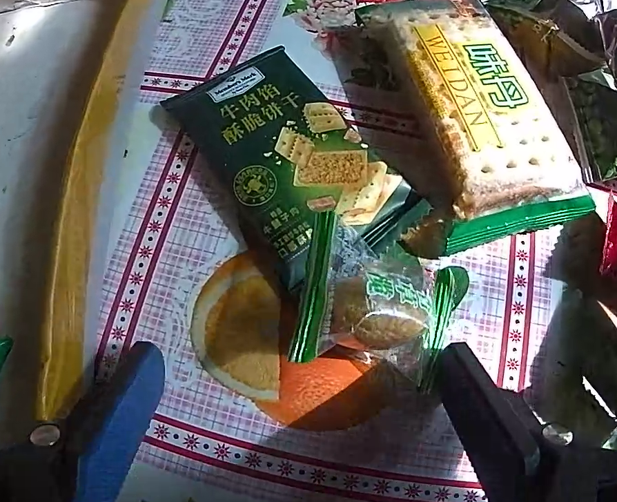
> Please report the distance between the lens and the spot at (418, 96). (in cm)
14.0
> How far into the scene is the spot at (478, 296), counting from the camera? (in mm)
129
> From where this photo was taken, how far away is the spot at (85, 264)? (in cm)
10.7
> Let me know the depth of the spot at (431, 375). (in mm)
120
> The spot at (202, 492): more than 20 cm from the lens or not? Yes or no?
no
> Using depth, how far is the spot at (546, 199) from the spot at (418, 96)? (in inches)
2.3
